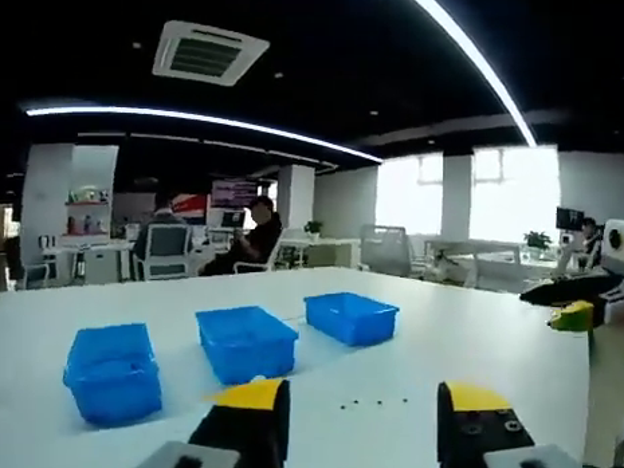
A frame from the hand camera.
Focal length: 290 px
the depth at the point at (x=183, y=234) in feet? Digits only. 8.3
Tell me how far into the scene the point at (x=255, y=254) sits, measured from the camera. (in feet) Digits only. 7.9
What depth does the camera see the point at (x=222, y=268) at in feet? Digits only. 8.2
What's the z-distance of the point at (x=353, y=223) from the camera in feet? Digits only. 19.7
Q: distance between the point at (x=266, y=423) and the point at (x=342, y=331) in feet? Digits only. 1.4
